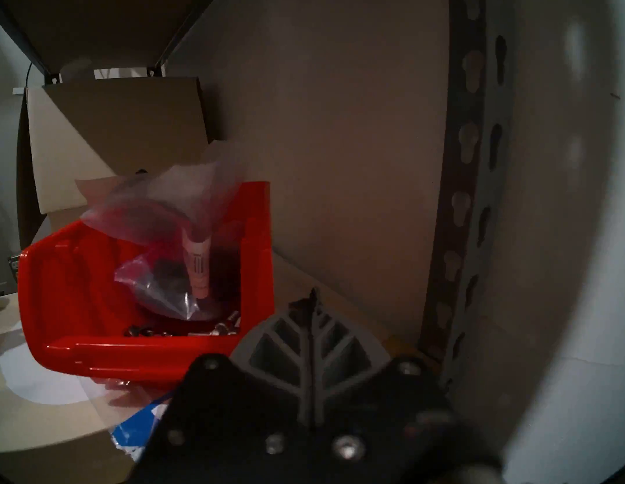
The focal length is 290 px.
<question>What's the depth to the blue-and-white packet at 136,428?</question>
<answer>roughly 10.5 cm</answer>
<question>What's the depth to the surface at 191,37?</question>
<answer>roughly 45.9 cm</answer>
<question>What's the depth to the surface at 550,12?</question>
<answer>roughly 10.2 cm</answer>
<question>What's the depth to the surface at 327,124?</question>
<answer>roughly 24.7 cm</answer>
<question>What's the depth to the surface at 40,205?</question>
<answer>roughly 30.3 cm</answer>
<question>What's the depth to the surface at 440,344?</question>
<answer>roughly 19.3 cm</answer>
